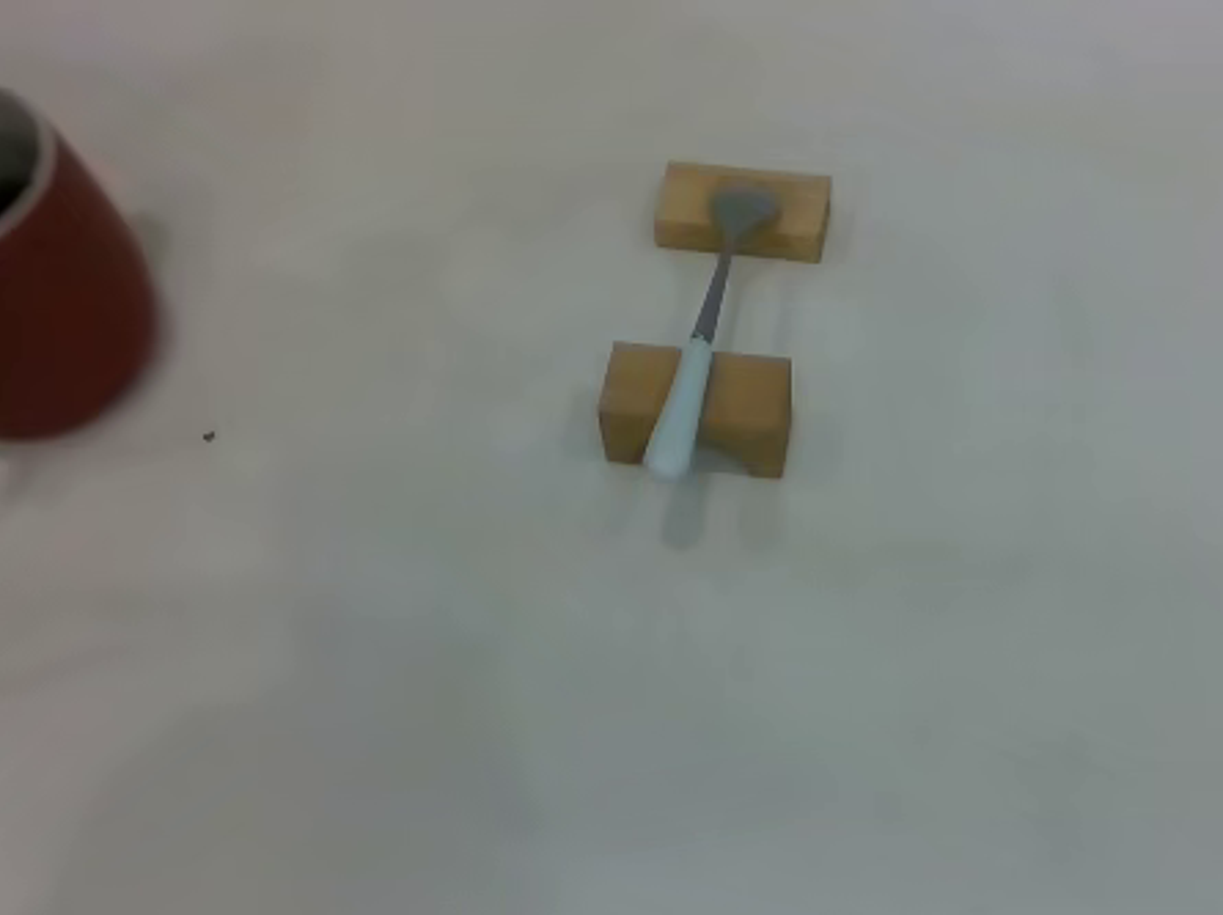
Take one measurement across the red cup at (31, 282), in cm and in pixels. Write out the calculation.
True span: about 10.5 cm
Edges: (31, 108), (31, 438)
Span in the image = 438 - 108 = 330 px
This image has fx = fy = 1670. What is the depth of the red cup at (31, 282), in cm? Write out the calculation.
Depth = focal length * true span / span in the image = 1670 * 10.5 / 330 = 53.1 cm
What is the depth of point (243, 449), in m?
0.572
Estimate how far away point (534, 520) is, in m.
0.554
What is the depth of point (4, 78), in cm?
66.2
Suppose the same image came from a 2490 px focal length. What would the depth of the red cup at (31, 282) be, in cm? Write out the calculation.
Depth = focal length * true span / span in the image = 2490 * 10.5 / 330 = 79.2 cm
